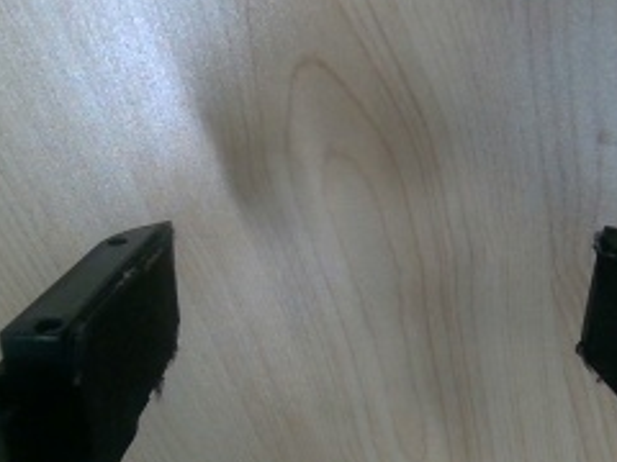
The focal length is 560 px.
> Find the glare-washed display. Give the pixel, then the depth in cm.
Not in view.
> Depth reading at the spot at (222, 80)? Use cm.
12.2cm.
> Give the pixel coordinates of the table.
(425, 80)
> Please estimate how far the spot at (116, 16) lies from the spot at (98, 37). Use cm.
0.6cm.
